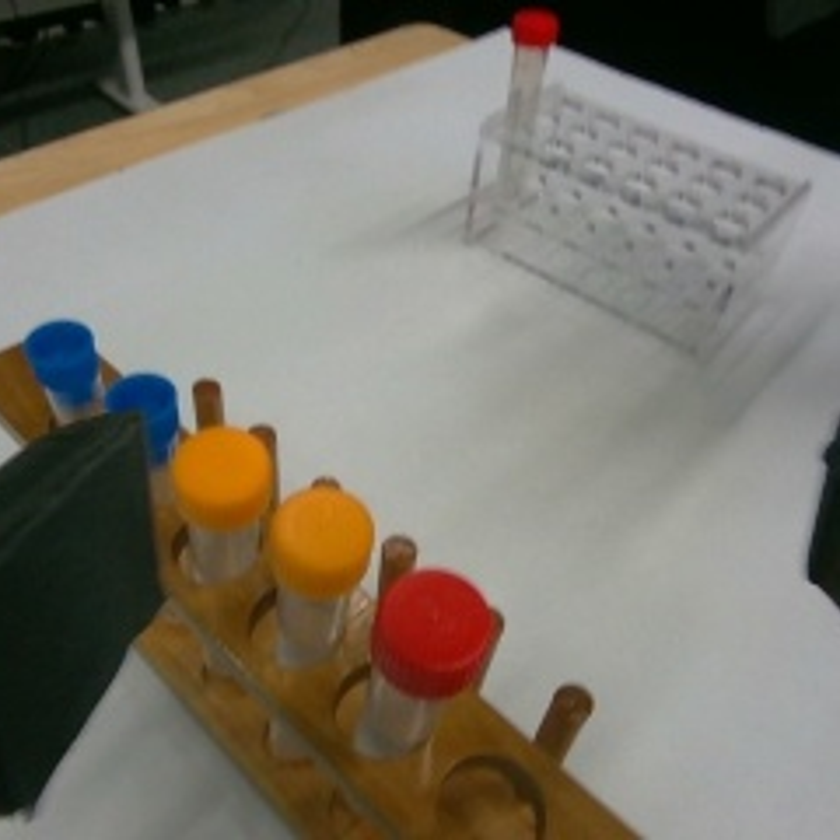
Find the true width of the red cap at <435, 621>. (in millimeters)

Something like 19 mm.

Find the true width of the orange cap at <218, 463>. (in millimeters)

Something like 20 mm.

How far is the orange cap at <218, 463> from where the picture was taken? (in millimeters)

About 161 mm.

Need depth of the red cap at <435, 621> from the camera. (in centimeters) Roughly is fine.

Approximately 13 cm.

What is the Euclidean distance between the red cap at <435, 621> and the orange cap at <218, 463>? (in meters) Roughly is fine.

They're about 0.06 m apart.

